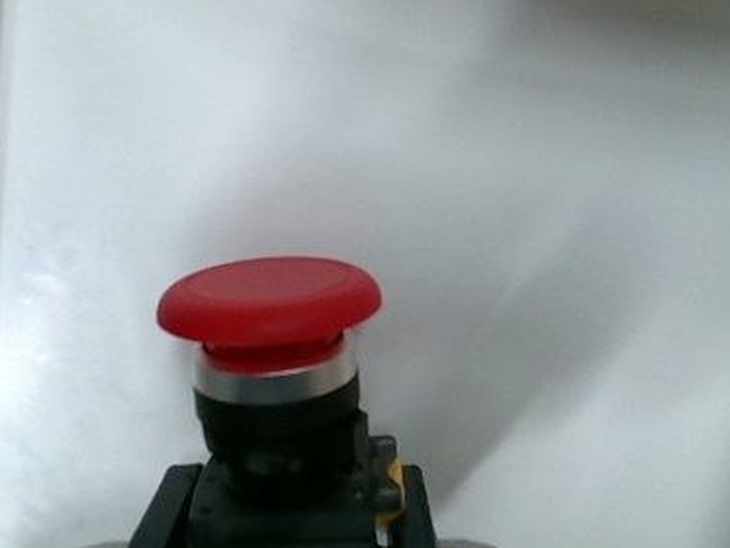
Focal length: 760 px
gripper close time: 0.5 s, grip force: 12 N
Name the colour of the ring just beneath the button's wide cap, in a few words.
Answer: Shiny silver
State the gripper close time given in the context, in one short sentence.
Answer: The gripper close time is 0.5 s.
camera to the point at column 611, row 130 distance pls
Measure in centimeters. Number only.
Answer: 19.1
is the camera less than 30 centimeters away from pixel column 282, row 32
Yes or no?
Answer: Yes
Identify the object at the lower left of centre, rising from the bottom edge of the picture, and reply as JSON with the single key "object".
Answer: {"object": "push button"}
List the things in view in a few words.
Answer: A mushroom-head push button, dark gripper fingers, a pale surface
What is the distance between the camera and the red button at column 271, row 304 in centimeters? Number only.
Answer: 13.0
